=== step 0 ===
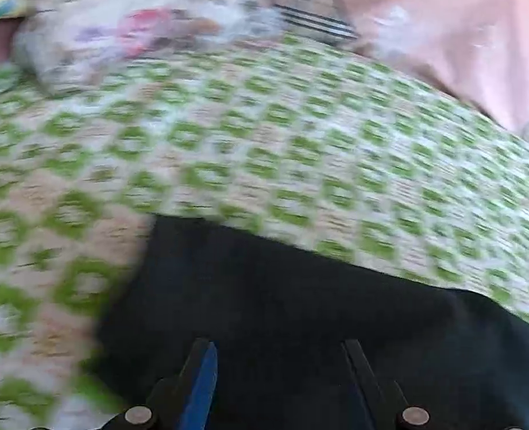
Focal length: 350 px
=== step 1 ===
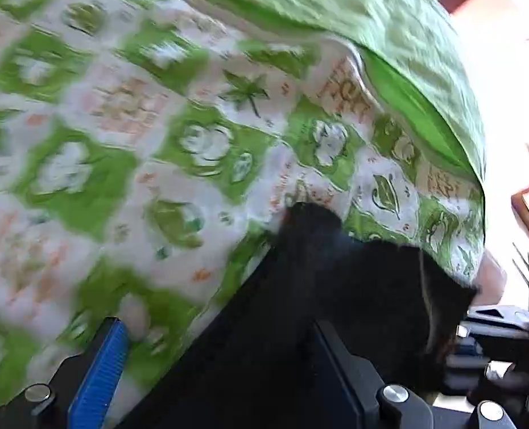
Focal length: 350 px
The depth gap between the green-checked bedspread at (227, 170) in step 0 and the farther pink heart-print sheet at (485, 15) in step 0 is 13.0 cm.
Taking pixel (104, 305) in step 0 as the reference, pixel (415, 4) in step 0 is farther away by 28.3 cm.
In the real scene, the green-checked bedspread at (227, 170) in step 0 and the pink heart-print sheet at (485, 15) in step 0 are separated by 53.1 cm, point to point.
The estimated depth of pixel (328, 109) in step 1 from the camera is 18.5 cm.
